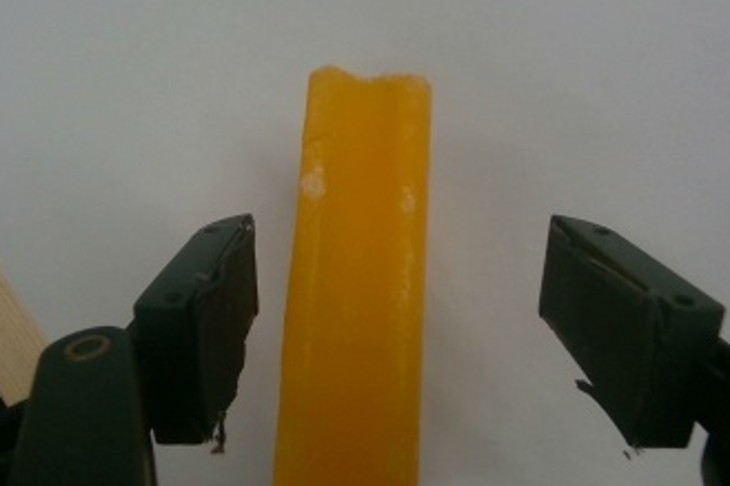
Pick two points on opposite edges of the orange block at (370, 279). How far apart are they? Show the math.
Physical size ~ 2.7 cm
Opposite edges: (291, 276), (422, 281)
Apparent size = sqrt((422 - 291)**2 + (281 - 276)**2) = 131 px
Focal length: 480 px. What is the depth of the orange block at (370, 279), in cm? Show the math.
Depth = focal length * physical size / apparent size = 480 * 2.7 / 131 = 9.9 cm
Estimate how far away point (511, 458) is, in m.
0.15
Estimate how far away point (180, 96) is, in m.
0.18
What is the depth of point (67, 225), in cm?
16.9
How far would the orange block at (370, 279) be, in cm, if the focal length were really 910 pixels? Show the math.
Depth = focal length * physical size / apparent size = 910 * 2.7 / 131 = 18.8 cm
